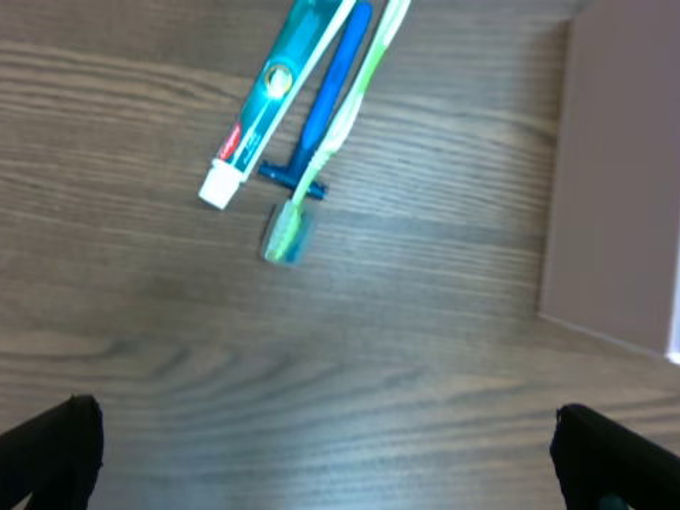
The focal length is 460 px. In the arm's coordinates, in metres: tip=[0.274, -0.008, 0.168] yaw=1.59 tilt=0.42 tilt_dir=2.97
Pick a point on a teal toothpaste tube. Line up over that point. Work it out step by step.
Teal toothpaste tube: at (316, 20)
Where the gripper would land: (304, 300)
Error right in the image ≈ 0.006 m
Error up in the image ≈ 0.158 m
Image right, in the arm's axes = (cos(yaw), sin(yaw)) = (cos(1.59), sin(1.59)) = (-0.019, 1.000)
Image up, in the arm's axes = (-sin(yaw), cos(yaw)) = (-1.000, -0.019)
Move = error right × image right + error up × image up = 0.006 × (-0.019, 1.000) + 0.158 × (-1.000, -0.019) = (-0.158, 0.003) m
Goal = tip + move = (0.274, -0.008) + (-0.158, 0.003) = (0.116, -0.005) m
Distance to move = √((-0.158)² + 0.003²) = 0.158 m
Lined up before moving (within 0.02 m)? 0.158 ≥ 0.02, so no
